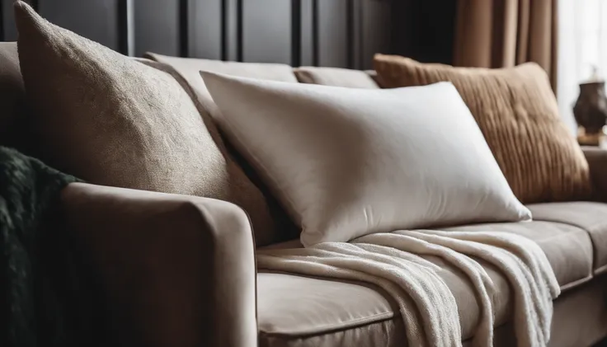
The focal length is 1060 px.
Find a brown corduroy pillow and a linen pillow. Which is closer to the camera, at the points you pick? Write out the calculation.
Brown corduroy pillow: at (510, 124), depth ≈ 233.9 cm
Linen pillow: at (364, 156), depth ≈ 183.7 cm
Comparison: 183.7 < 233.9
Answer: linen pillow
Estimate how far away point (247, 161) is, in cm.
192.9
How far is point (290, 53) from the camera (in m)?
2.69
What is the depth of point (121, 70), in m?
1.71
